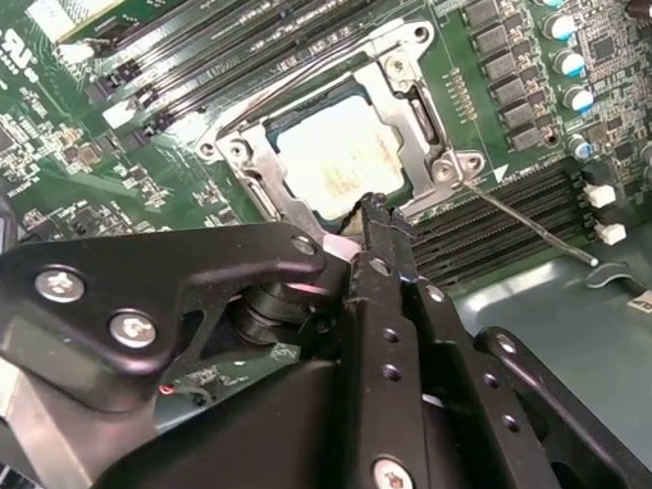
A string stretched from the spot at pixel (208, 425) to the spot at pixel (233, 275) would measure 33 millimetres.
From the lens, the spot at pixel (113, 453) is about 63 millimetres away.
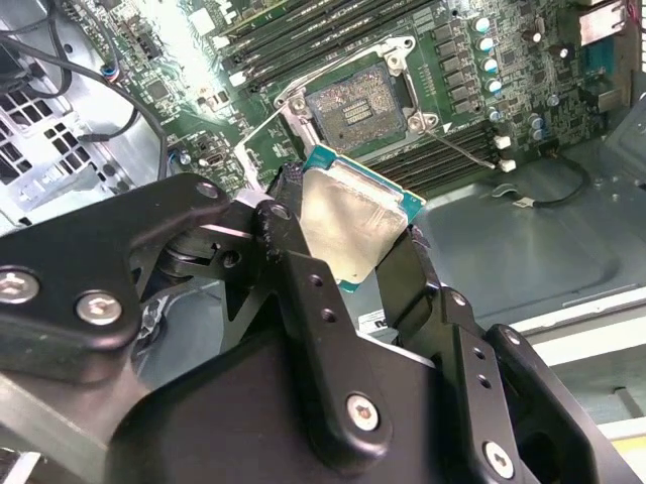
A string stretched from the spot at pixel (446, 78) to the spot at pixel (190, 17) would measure 172 millimetres.
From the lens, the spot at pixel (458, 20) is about 250 millimetres away.
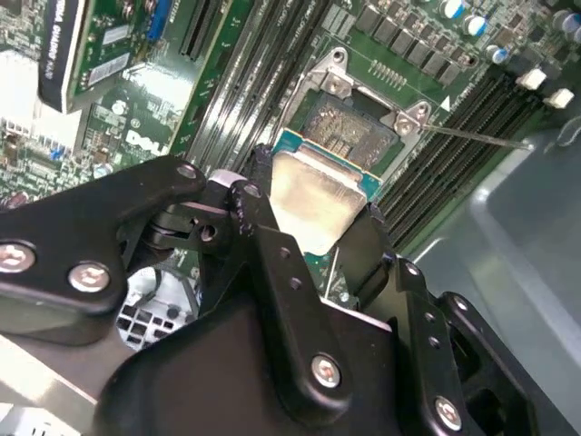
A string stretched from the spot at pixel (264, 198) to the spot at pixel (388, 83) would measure 119 millimetres.
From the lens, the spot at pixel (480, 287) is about 196 millimetres away.
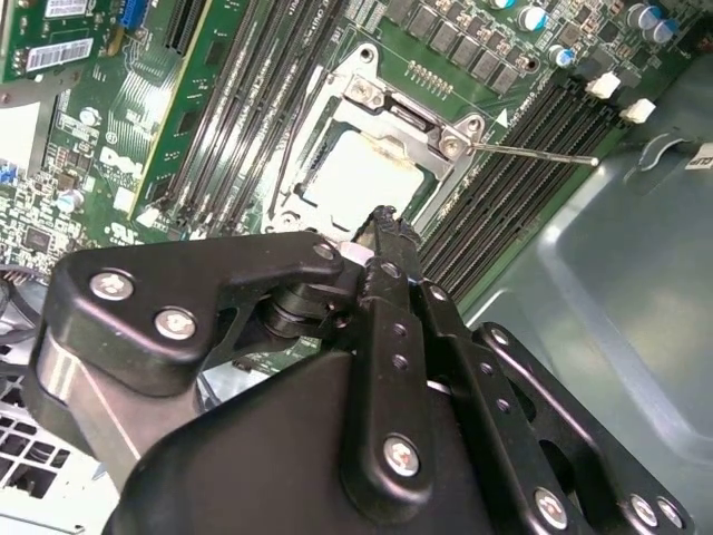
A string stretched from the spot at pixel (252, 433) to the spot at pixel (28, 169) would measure 206 millimetres.
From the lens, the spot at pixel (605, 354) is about 163 millimetres away.
